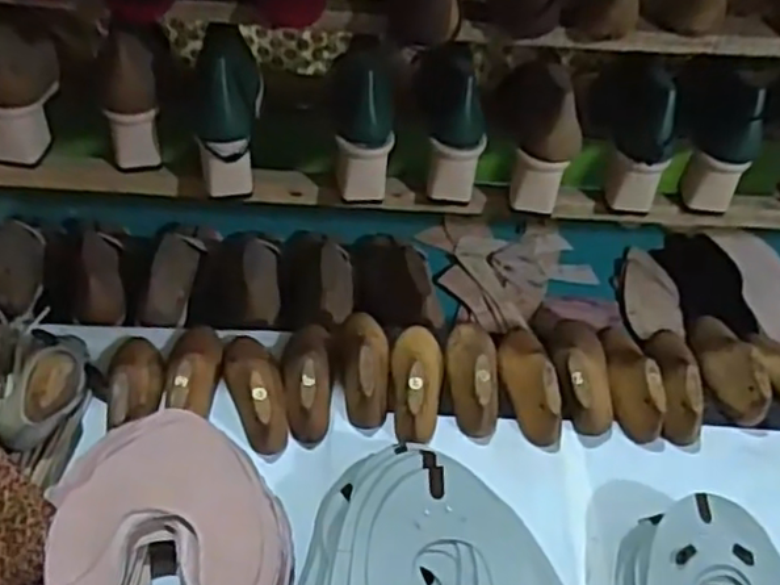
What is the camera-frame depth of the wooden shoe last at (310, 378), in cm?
80.0
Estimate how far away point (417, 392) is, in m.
0.779
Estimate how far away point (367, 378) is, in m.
0.789
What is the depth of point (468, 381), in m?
0.791
